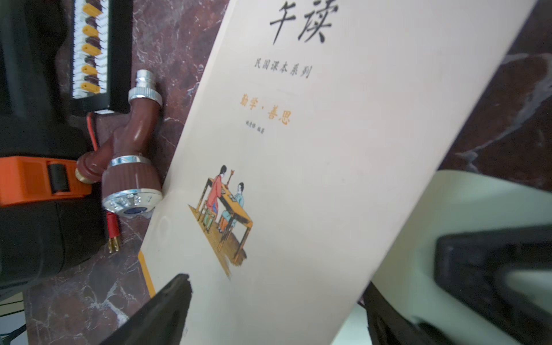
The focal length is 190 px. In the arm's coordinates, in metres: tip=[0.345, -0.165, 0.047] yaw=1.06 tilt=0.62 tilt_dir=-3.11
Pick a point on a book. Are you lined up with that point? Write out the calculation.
Book: at (340, 90)
Spot straight below the gripper: (294, 255)
Gap right in the picture: about 0.032 m
Gap up in the picture: about 0.086 m
Picture right, in the arm's axes = (cos(yaw), sin(yaw)) = (cos(1.06), sin(1.06)) = (0.489, 0.872)
Picture up, in the arm's axes = (-sin(yaw), cos(yaw)) = (-0.872, 0.489)
Move = gap right * picture right + gap up * picture up = 0.032 * (0.489, 0.872) + 0.086 * (-0.872, 0.489) = (-0.059, 0.070) m
Target = tip + move = (0.345, -0.165) + (-0.059, 0.070) = (0.286, -0.095) m
Length of the move = sqrt((-0.059)^2 + 0.070^2) = 0.092 m
Lined up (within 0.02 m)? 0.092 >= 0.02, so no
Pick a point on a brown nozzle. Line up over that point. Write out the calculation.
Brown nozzle: at (118, 166)
Spot straight below the gripper: (294, 255)
Gap right in the picture: about -0.131 m
Gap up in the picture: about 0.057 m
Picture right, in the arm's axes = (cos(yaw), sin(yaw)) = (cos(1.06), sin(1.06)) = (0.489, 0.872)
Picture up, in the arm's axes = (-sin(yaw), cos(yaw)) = (-0.872, 0.489)
Move = gap right * picture right + gap up * picture up = -0.131 * (0.489, 0.872) + 0.057 * (-0.872, 0.489) = (-0.114, -0.086) m
Target = tip + move = (0.345, -0.165) + (-0.114, -0.086) = (0.231, -0.251) m
Length of the move = sqrt((-0.114)^2 + (-0.086)^2) = 0.143 m
Lined up before moving (within 0.02 m)? 0.143 >= 0.02, so no
